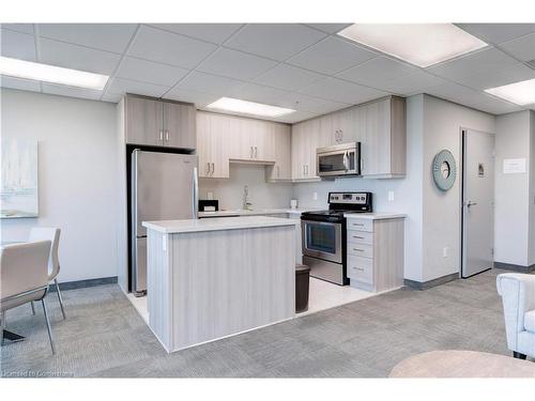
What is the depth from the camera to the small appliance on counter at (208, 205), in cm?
476.2
